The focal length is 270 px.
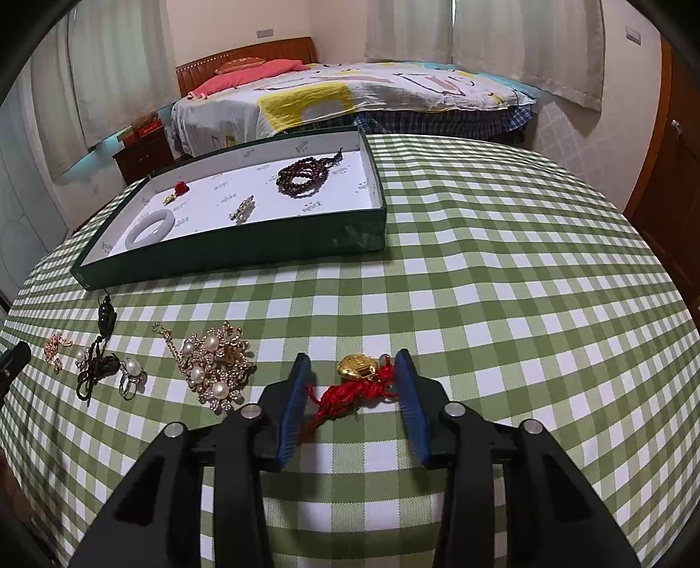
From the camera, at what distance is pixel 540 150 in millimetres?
1106

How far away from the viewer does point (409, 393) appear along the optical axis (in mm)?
94

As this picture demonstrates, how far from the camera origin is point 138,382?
12.8 cm

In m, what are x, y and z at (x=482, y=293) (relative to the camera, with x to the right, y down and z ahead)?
(0.083, 0.000, 0.157)

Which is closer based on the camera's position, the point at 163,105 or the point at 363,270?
the point at 363,270

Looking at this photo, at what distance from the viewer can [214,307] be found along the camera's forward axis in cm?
16.5

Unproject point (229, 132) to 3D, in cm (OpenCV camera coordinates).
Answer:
(-32.9, -43.1, 56.3)

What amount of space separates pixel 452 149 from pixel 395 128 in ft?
1.131

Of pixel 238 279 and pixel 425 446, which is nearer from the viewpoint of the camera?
pixel 425 446

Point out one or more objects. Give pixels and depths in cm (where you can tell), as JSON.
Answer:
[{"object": "dark bead bracelet", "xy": [304, 173]}, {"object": "green tray", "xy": [228, 262], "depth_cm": 18.4}, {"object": "pale bangle", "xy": [151, 227]}]

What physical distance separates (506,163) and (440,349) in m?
0.317

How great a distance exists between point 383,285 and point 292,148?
253 mm

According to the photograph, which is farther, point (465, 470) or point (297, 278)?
point (297, 278)

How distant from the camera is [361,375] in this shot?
0.121 meters

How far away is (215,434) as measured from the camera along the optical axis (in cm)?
6.6

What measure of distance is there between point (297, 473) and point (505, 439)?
0.089 metres

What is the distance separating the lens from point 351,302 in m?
0.161

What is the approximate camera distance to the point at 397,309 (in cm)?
15.6
